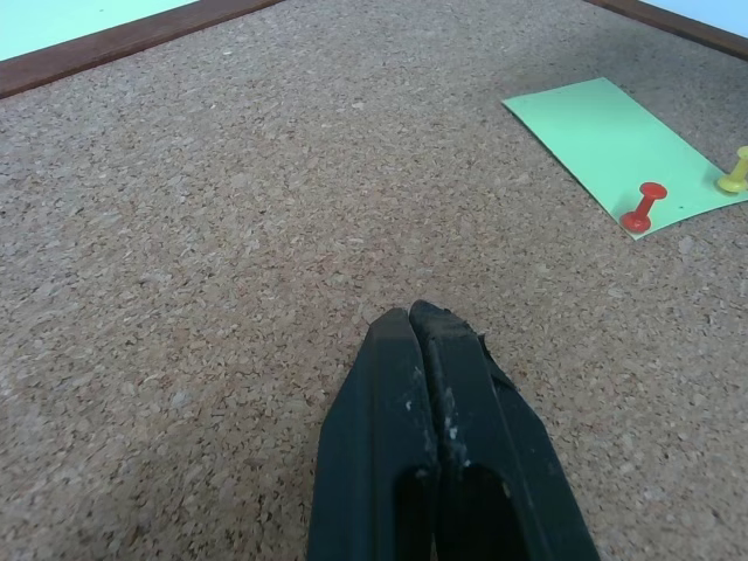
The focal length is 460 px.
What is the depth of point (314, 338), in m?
0.10
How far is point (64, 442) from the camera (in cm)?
8.7
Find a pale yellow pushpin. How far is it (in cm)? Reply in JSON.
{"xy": [736, 172], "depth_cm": 14.1}
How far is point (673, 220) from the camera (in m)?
0.14
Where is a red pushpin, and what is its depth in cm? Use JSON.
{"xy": [642, 207], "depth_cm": 12.8}
